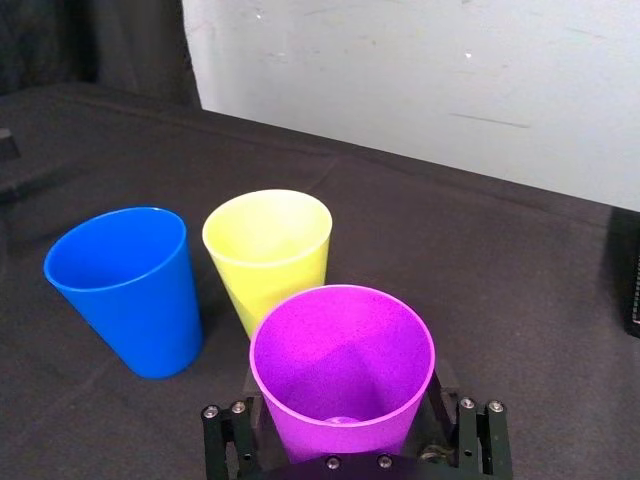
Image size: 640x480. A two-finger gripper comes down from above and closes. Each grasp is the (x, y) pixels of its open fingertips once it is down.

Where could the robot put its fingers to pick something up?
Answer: [[49, 326], [214, 255]]

